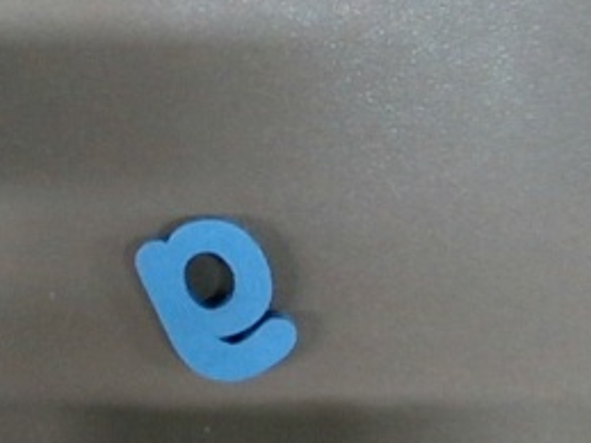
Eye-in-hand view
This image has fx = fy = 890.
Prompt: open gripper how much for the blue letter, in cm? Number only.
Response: 2.3

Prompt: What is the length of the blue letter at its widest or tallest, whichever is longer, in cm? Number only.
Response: 3.3

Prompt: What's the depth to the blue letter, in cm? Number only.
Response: 17.6

